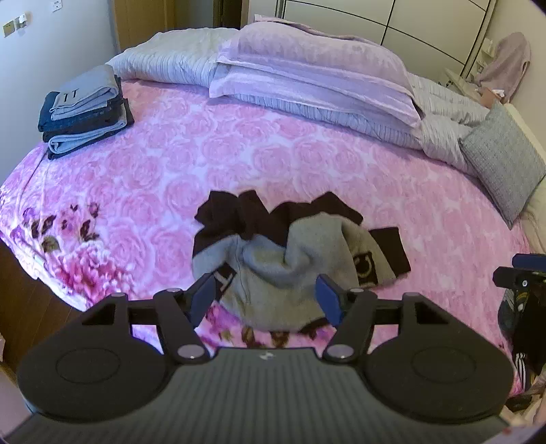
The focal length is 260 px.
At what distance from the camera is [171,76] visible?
80.9cm

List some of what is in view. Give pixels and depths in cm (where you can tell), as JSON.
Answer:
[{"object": "wooden floor", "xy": [20, 290]}, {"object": "grey pillow", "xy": [502, 171]}, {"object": "pink rose-patterned bed cover", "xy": [239, 154], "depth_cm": 66.5}]

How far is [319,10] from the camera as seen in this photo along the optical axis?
150.8cm

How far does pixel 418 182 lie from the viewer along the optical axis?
693 millimetres

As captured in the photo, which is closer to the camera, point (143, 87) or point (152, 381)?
point (152, 381)

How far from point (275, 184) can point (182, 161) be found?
0.825ft

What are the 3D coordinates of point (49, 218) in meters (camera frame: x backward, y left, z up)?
(-0.465, 0.548, 0.005)

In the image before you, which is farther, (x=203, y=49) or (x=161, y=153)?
(x=203, y=49)

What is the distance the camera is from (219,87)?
0.757 meters

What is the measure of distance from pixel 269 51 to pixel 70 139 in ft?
2.187

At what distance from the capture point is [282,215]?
52.9 cm

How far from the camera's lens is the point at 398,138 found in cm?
77.0

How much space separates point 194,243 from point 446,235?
2.174 ft

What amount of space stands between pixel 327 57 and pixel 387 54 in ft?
0.822

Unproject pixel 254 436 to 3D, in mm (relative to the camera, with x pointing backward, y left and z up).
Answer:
(-35, 2, -41)

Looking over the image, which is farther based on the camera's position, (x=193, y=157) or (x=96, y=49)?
(x=96, y=49)

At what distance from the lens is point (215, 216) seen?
0.498 metres

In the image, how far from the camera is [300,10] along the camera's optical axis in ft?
5.102
